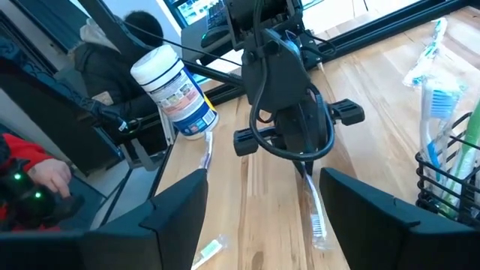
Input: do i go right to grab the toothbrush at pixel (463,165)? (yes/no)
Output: yes
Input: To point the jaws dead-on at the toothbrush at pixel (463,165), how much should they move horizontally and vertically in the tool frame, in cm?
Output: 18.6 cm right; 4.6 cm down
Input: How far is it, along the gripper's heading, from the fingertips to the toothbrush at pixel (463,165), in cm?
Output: 9.7 cm
